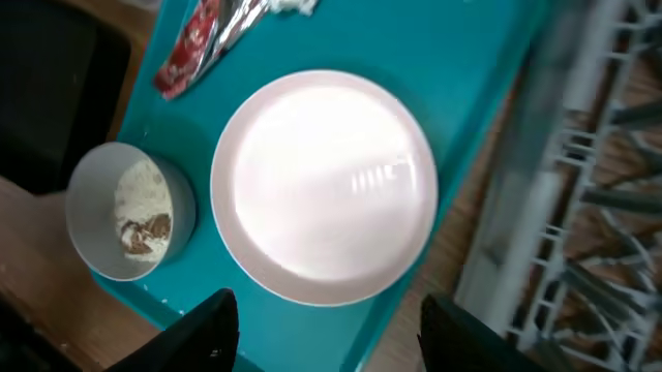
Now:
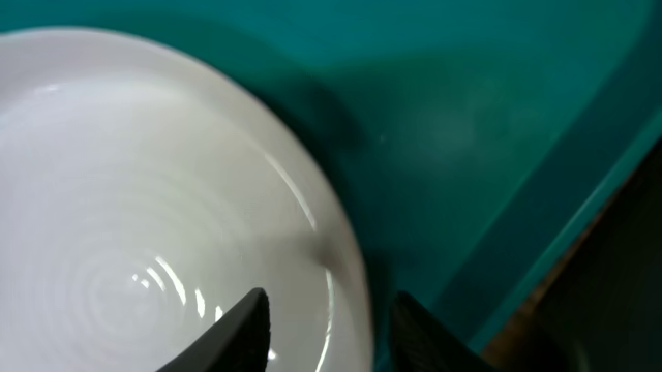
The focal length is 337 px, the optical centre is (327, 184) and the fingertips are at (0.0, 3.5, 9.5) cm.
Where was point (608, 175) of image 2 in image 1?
[503, 80]
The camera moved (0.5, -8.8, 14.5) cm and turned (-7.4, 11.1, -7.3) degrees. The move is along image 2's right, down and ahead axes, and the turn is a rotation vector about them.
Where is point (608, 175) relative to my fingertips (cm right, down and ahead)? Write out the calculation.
Same point in image 1: (503, 80)
Lens distortion: small
Corrected for the turn = (503, 80) rotated by (7.4, -11.1, 7.3) degrees = (446, 60)
Disparity in x = 446 − 608 = -162 px
Pixels from centre = 446 − 327 = 119 px
Depth = (focal length × move right − pixels from centre × move ahead) / disparity = (337 × 0.5 − 119 × 14.5) / (-162) = (168.5 − 1725.5) / (-162) = -1557 / (-162) = 9.6 cm
Right of the camera = (x − centre x) × depth / focal length = (608 − 327) × 9.6 / 337 = 8.0 cm
Down from the camera = (y − centre y) × depth / focal length = (175 − 184) × 9.6 / 337 = -0.3 cm
Offset = (right, down, depth) − fingertips = (8.0, -0.3, 9.6) − (0.0, 3.5, 9.5) = (8.0, -3.8, 0.1) cm
Between the fingers? no
